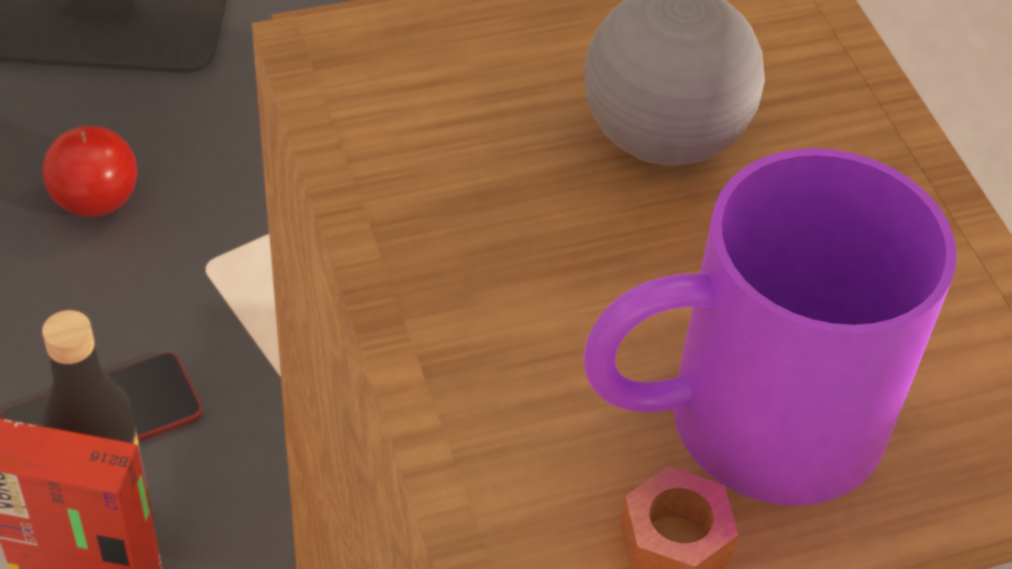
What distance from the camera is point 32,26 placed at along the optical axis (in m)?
1.595

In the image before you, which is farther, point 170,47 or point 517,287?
point 170,47

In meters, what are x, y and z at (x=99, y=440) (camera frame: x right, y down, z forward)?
(-0.261, 0.100, 1.106)

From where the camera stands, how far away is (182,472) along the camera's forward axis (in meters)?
1.305

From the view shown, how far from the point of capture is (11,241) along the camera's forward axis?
144.1 centimetres

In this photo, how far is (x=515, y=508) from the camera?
1.823ft

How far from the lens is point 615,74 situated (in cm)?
61.7

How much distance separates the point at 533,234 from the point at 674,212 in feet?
0.179

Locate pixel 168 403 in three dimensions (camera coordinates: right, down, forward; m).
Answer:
(-0.262, 0.092, 1.335)

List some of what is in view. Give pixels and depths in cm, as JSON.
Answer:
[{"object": "nut", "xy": [684, 504], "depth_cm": 55.0}]

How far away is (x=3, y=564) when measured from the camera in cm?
216.1

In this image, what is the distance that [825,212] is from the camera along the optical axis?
556 mm

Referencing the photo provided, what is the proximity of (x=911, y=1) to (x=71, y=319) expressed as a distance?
2.142 meters

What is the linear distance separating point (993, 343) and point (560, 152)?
175mm

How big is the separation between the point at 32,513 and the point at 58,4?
65.3 cm

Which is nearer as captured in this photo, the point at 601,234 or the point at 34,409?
the point at 601,234

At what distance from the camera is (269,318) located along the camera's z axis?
1402 mm

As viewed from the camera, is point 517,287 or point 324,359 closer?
point 517,287
